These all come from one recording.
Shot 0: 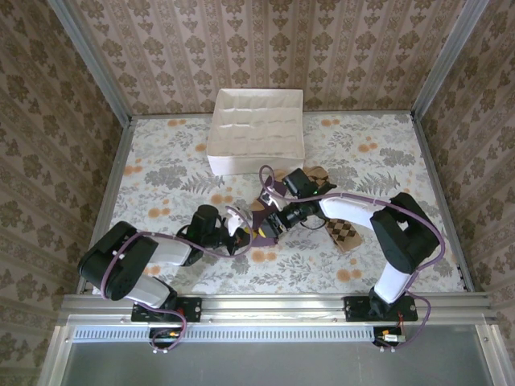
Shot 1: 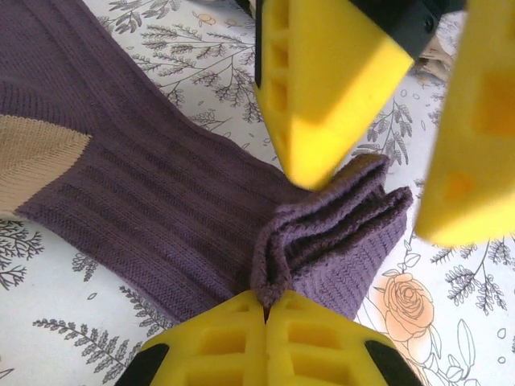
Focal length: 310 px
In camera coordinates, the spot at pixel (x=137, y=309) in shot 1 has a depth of 12cm.
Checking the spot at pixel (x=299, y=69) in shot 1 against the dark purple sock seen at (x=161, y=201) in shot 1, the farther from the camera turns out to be the dark purple sock seen at (x=161, y=201) in shot 1.
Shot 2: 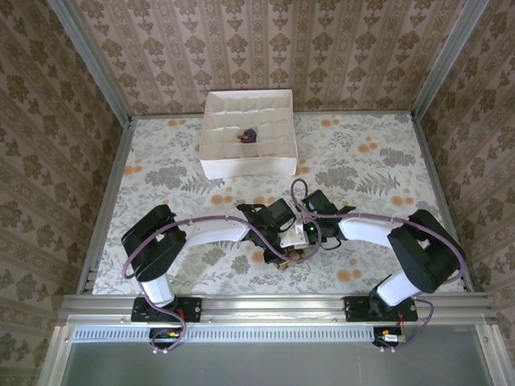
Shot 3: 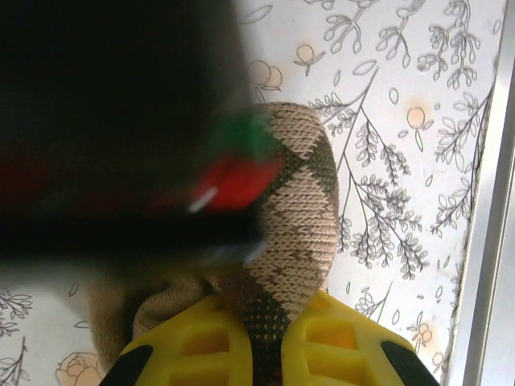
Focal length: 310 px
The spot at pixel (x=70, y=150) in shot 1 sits 13cm from the camera.
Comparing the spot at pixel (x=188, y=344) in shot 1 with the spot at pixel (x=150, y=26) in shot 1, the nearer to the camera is the spot at pixel (x=188, y=344) in shot 1.
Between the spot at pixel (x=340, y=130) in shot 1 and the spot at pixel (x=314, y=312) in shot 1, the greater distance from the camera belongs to the spot at pixel (x=340, y=130) in shot 1.
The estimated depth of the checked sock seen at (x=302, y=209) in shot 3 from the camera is 7cm.
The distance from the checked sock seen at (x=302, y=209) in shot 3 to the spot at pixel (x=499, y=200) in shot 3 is 13cm.
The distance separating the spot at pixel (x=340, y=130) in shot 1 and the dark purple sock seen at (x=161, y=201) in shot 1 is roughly 8cm.
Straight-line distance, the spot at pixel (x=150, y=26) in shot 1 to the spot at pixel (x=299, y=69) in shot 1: 17cm.
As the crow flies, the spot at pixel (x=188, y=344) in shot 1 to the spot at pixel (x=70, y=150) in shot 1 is 11cm.
